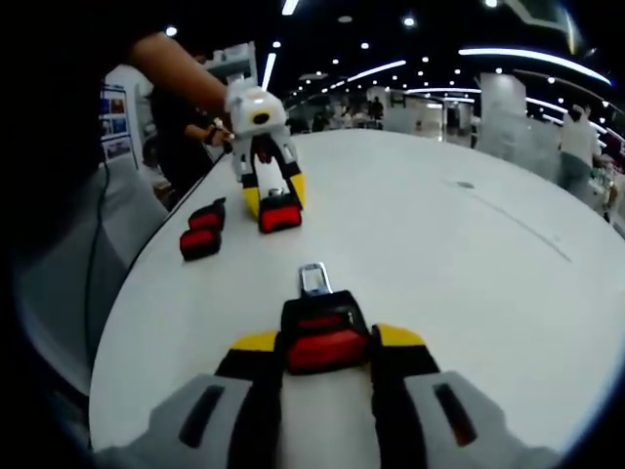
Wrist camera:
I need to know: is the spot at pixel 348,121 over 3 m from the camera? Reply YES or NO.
YES
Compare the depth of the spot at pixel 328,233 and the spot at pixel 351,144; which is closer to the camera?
the spot at pixel 328,233
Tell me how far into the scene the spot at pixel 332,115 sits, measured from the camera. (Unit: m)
5.02 m
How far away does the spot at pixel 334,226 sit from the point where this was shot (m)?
0.25 m
